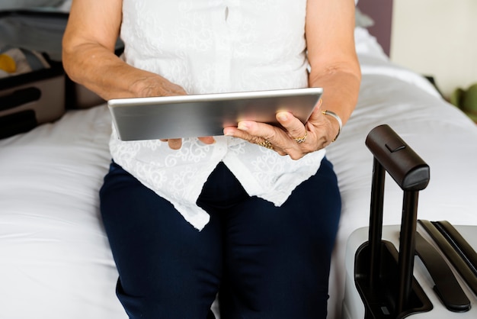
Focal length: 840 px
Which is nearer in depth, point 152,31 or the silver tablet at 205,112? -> silver tablet at 205,112
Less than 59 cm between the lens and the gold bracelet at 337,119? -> no
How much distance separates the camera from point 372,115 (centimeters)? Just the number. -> 156.1
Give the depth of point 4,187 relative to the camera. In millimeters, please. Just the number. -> 1223
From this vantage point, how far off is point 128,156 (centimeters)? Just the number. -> 115.5
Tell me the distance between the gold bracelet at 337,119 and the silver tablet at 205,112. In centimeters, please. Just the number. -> 23.7
